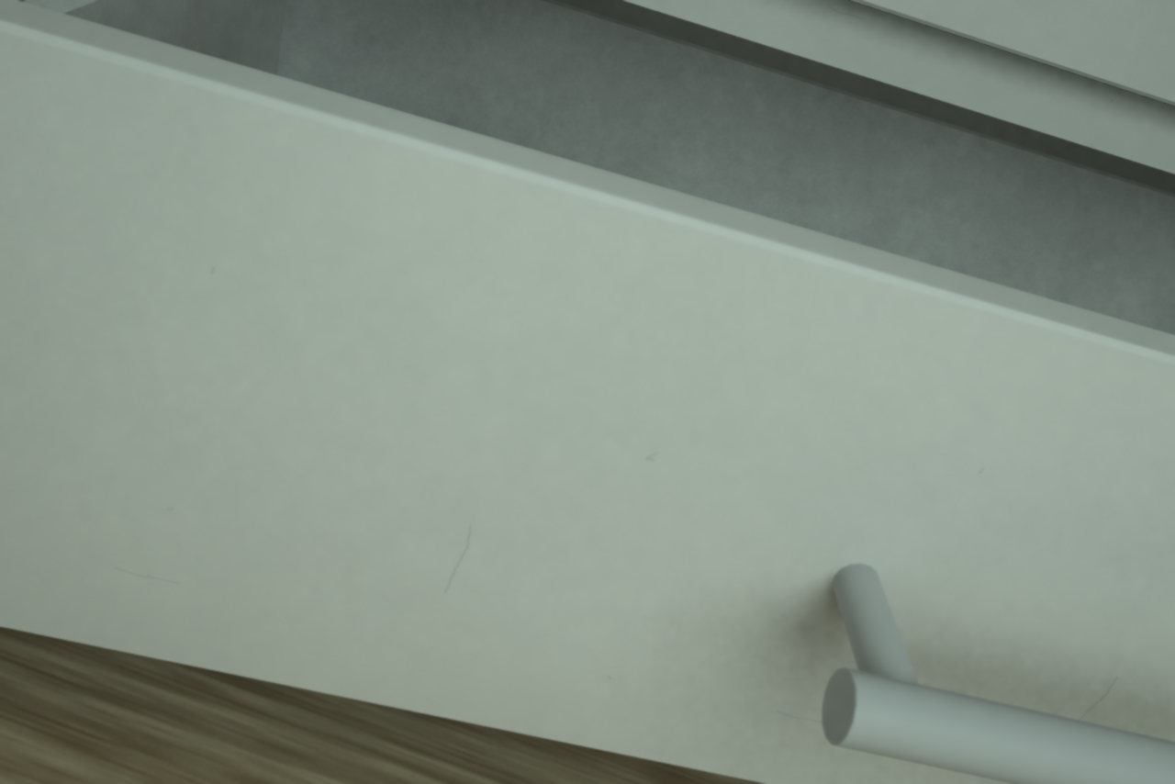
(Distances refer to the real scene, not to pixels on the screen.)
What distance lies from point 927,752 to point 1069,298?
1.103 feet

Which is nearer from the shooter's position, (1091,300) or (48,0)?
(48,0)

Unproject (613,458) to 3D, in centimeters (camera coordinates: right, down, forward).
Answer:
(0.4, 1.1, 15.7)

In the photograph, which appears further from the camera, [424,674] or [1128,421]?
[424,674]

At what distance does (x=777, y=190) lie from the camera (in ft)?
1.31

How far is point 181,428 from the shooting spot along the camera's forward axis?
0.15 m

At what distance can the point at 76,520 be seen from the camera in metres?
0.16

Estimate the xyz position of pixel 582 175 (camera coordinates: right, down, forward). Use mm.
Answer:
(-1, -31, 139)

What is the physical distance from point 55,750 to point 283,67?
0.27 meters

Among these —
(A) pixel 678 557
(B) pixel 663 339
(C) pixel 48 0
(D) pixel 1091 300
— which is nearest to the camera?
(B) pixel 663 339

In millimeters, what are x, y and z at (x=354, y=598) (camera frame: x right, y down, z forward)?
(-41, 36, 173)

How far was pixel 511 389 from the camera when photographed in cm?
15.1

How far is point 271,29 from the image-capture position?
35.2cm

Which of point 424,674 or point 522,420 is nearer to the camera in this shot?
point 522,420

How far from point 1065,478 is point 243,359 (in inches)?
5.12

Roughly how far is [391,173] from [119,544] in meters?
0.08

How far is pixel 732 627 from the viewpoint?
175 mm

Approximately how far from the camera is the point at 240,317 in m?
0.14

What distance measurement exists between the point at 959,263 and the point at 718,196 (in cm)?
10.7

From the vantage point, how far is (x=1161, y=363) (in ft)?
0.48

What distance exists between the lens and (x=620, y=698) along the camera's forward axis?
0.18 m

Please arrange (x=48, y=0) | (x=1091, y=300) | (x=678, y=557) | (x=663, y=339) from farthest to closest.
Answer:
(x=1091, y=300), (x=48, y=0), (x=678, y=557), (x=663, y=339)
